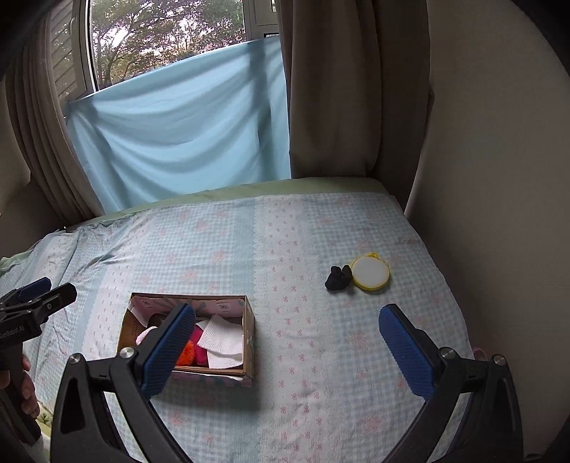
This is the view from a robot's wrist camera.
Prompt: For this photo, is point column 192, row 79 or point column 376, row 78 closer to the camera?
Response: point column 376, row 78

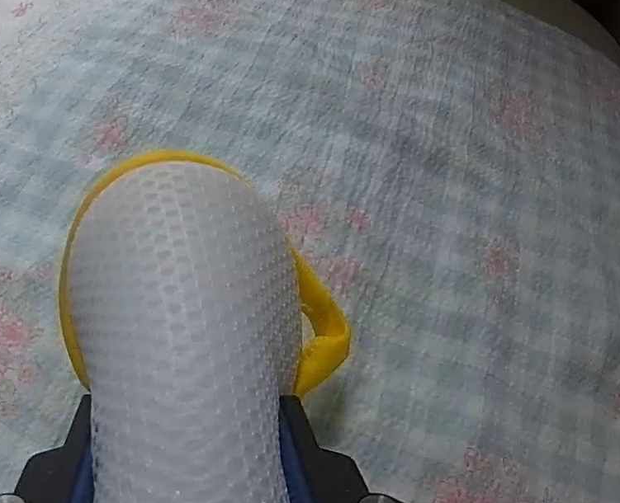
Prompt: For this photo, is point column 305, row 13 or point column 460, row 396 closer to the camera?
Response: point column 460, row 396

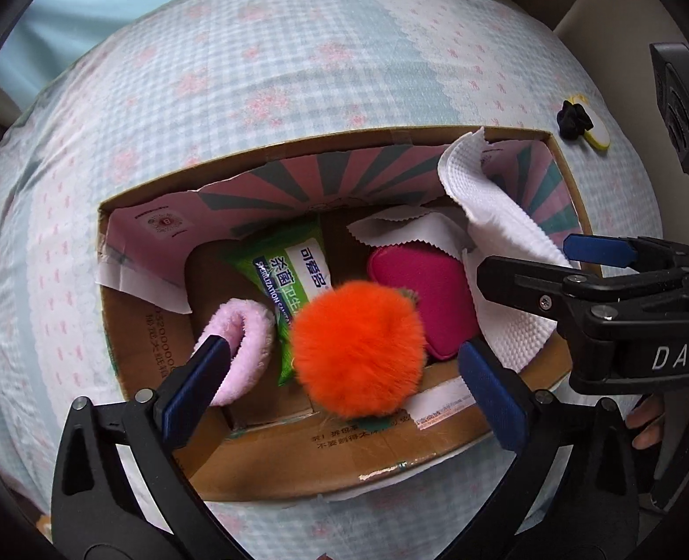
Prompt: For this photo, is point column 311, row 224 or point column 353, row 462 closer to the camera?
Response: point column 353, row 462

